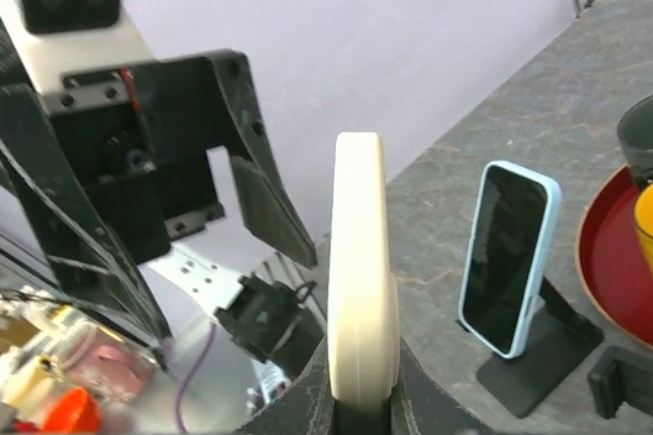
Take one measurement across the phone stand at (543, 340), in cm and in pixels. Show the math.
Real size ≈ 11.1 cm
Edge pixels: (494, 394), (573, 309)
Apparent size = sqrt((573 - 494)^2 + (394 - 309)^2) = 116 px
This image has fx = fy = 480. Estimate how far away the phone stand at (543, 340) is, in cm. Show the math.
Distance from the camera = focal length * real size / apparent size = 480 * 11.1 / 116 = 45.9 cm
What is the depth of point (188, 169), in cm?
27.7
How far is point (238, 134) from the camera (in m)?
0.258
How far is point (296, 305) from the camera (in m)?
0.576
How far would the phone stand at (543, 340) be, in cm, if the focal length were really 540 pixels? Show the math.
Distance from the camera = focal length * real size / apparent size = 540 * 11.1 / 116 = 51.7 cm
